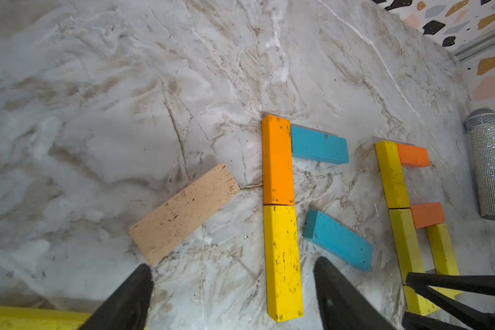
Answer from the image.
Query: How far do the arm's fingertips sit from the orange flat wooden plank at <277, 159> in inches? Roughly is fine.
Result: 5 inches away.
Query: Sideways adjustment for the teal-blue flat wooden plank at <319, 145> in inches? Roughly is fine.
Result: 4 inches right.
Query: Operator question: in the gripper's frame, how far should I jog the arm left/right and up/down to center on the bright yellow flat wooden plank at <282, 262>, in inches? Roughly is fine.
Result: Move the gripper 2 inches right and 3 inches down.
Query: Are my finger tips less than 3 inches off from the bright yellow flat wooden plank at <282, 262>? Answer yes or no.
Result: No
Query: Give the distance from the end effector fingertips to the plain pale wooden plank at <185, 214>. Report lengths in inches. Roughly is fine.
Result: approx 3 inches
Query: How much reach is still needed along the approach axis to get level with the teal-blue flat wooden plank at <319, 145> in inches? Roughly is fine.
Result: 6 inches forward.
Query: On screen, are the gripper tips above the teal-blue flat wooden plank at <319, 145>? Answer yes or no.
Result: No.
